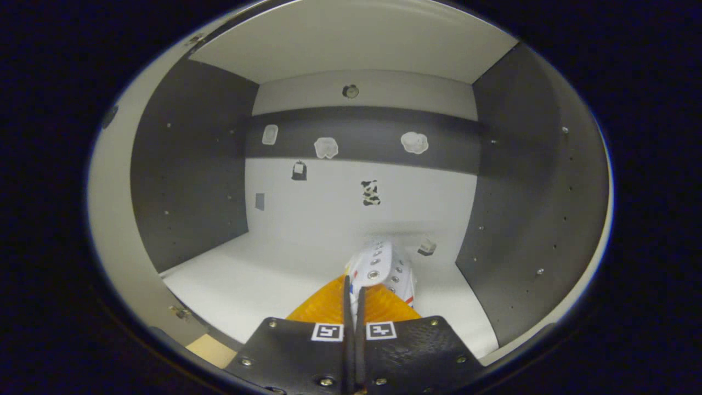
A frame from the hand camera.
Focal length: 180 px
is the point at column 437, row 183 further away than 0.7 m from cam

no

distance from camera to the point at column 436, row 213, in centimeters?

30.4 cm

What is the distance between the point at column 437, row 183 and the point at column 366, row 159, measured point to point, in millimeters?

140 mm

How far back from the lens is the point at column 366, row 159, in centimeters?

30.8 cm

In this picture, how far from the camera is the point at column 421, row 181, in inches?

11.6 in

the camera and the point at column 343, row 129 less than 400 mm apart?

yes

